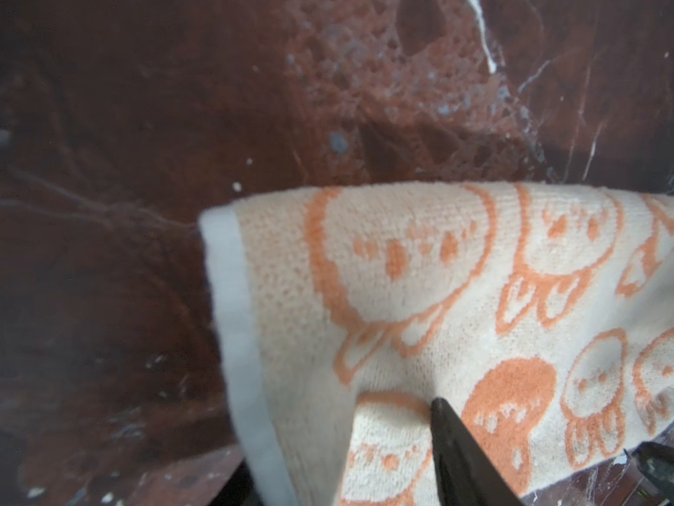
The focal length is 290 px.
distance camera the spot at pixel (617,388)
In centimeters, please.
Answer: The spot at pixel (617,388) sits about 13.1 cm away.
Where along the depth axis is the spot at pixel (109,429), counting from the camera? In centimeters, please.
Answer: Roughly 8.2 cm from the viewpoint.
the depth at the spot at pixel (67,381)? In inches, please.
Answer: About 3.0 in from the camera.
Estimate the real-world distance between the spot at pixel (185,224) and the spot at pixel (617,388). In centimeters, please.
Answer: About 19.6 cm, straight-line.
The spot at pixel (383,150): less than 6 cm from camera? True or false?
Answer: False
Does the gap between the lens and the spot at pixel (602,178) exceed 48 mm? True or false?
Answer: True
